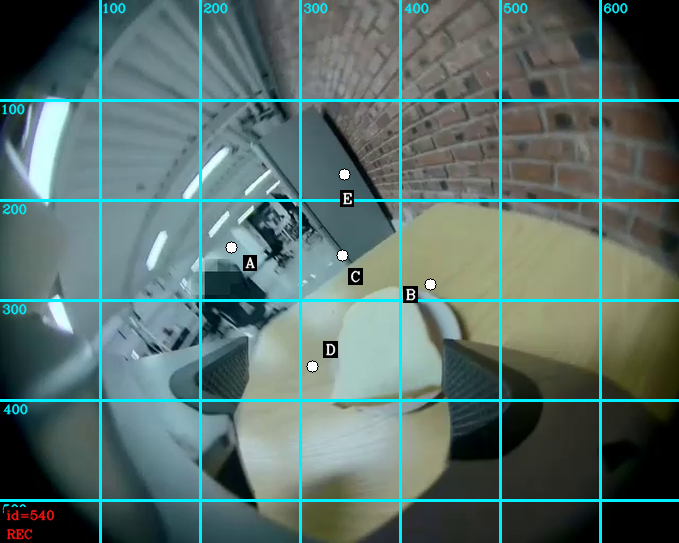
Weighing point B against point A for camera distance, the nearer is point B.
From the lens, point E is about 117cm away.
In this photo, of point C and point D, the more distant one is point C.
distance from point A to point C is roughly 477cm
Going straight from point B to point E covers 125cm.
